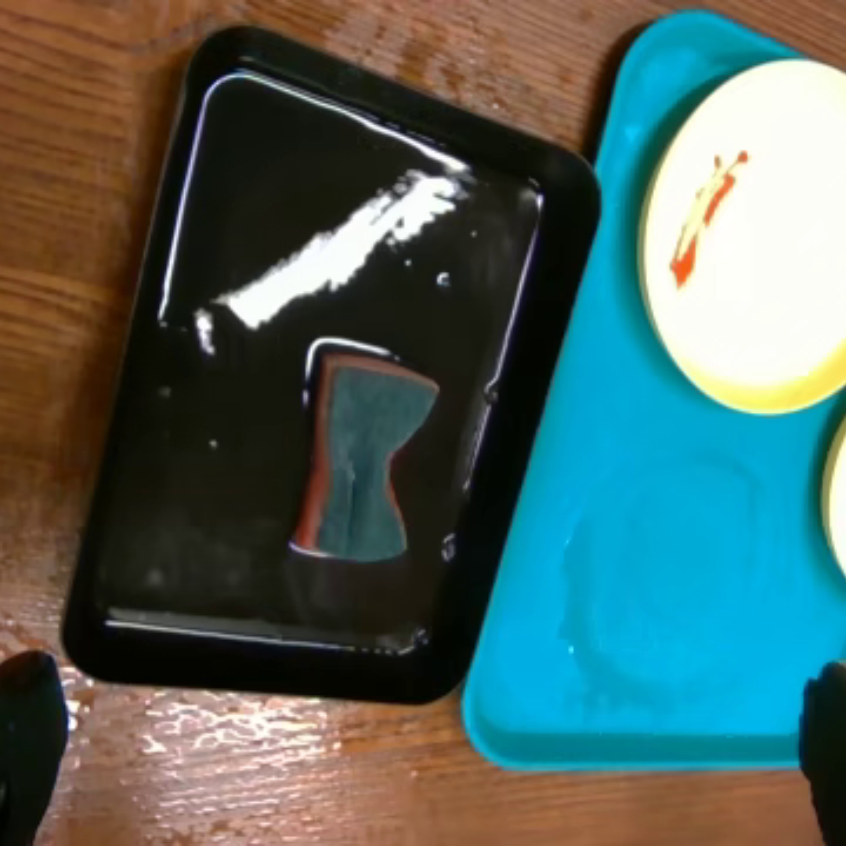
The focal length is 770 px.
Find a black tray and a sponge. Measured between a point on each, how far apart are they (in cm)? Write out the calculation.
Black tray: at (356, 196), depth ≈ 34.7 cm
Sponge: at (377, 398), depth ≈ 37.0 cm
Difference in the image plane ≈ 9.2 cm
Depth difference = 37.0 - 34.7 = 2.3 cm
Straight-line distance = √(difference in the image plane² + depth difference²) = √(9.2² + 2.3²) = 9.5 cm
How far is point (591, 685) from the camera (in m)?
0.45
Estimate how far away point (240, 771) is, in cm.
38.7
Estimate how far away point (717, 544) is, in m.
0.46
